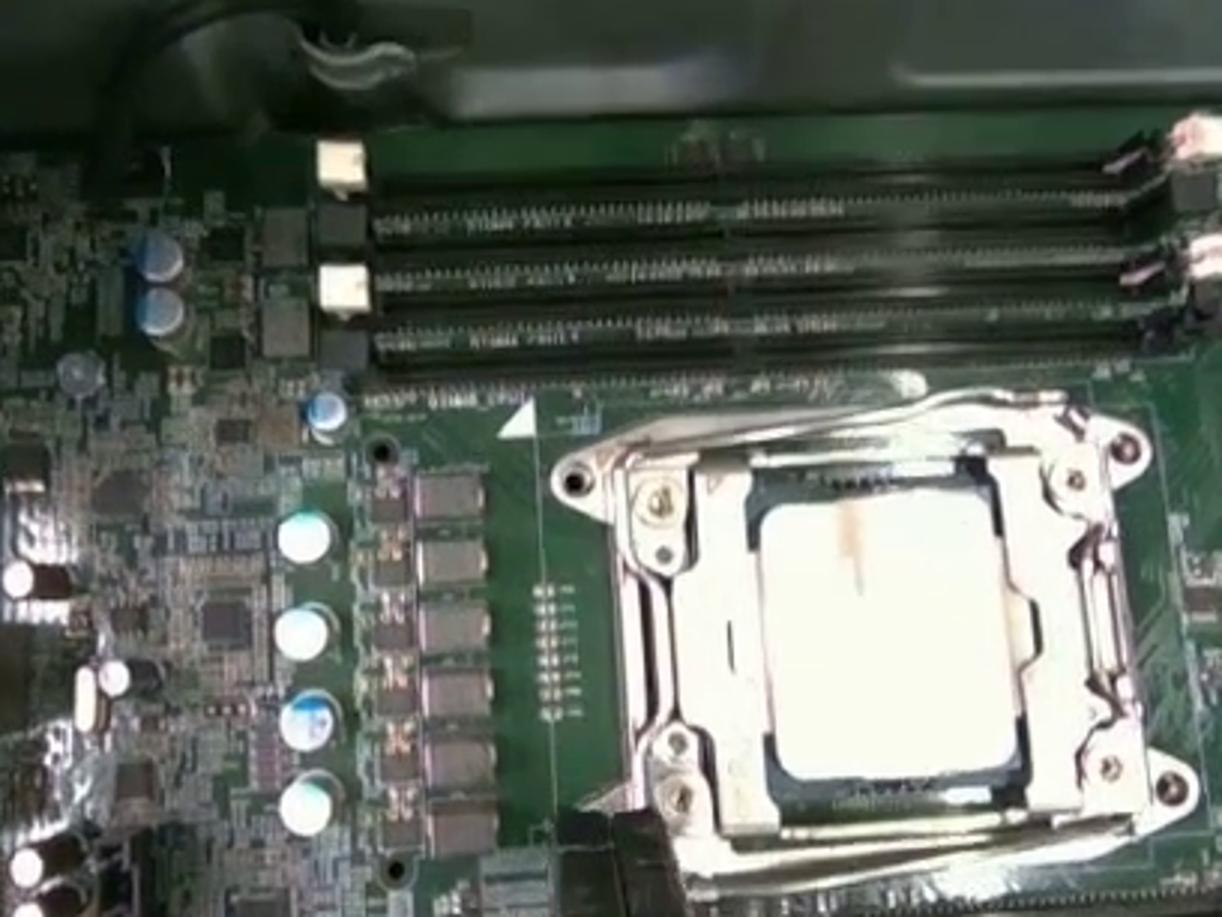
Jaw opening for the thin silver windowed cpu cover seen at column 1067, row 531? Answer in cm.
approx. 8 centimeters
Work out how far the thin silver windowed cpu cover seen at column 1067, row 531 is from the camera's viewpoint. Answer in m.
approx. 0.20 meters
